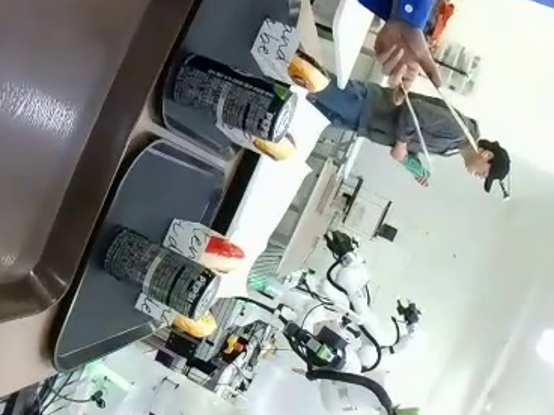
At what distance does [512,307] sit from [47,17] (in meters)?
3.950

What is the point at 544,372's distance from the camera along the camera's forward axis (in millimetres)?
2957

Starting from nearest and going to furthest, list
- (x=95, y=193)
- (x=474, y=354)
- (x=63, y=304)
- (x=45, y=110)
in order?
(x=45, y=110), (x=95, y=193), (x=63, y=304), (x=474, y=354)

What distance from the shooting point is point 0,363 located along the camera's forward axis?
41.3 centimetres

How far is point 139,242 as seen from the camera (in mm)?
517

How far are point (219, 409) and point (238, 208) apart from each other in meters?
0.432

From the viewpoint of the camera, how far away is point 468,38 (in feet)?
14.209

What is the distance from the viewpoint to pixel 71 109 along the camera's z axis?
14.52 inches

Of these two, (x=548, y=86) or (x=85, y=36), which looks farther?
(x=548, y=86)

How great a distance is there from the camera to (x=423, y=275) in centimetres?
457.0

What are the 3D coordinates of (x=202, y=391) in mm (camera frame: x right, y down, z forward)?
(-148, 375, 1063)

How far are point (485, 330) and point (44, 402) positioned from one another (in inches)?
149.12

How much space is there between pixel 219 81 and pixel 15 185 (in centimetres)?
21.1

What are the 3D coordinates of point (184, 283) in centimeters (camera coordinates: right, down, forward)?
(-8.5, 7.0, 49.4)

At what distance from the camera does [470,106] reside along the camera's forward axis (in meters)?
4.347

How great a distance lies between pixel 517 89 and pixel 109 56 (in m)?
4.512

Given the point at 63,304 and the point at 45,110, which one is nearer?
the point at 45,110

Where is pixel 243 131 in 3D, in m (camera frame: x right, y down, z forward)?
(-0.030, -0.069, 0.495)

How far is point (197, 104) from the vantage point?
49.6 centimetres

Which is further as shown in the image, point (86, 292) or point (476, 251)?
point (476, 251)

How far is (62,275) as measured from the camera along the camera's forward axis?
0.417 meters

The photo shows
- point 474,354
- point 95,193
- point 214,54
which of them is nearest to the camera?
point 95,193

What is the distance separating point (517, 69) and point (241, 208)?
13.648ft
